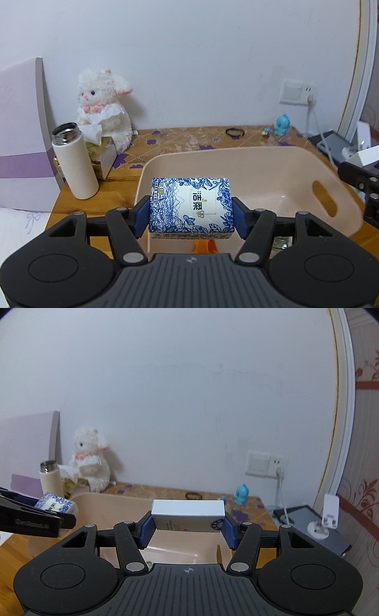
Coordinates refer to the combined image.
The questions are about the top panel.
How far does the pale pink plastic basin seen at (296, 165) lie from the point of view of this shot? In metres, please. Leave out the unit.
0.33
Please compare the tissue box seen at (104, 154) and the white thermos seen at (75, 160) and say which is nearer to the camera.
white thermos
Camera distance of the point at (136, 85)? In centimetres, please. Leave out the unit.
53
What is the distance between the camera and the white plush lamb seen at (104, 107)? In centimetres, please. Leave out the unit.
45
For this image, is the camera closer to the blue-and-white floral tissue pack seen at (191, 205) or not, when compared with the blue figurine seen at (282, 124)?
yes
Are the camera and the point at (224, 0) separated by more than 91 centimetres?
no
